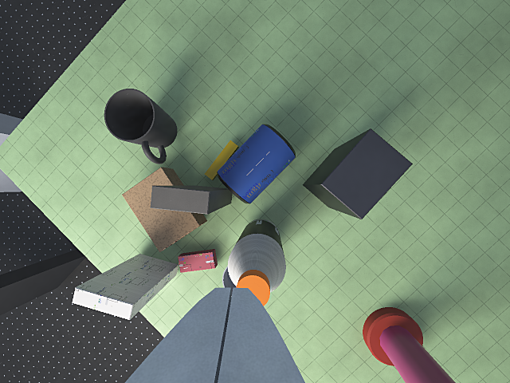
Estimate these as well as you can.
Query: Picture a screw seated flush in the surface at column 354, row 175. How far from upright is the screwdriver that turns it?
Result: 0 deg
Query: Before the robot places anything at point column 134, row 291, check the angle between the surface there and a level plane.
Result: 90 deg
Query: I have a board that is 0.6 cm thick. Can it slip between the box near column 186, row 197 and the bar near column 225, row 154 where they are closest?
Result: yes
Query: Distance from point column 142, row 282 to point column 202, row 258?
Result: 9.8 cm
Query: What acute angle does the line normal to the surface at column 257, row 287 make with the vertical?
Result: 0 deg
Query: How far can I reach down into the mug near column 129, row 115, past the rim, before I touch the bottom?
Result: 8.3 cm
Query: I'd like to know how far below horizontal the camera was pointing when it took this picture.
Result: 86 deg
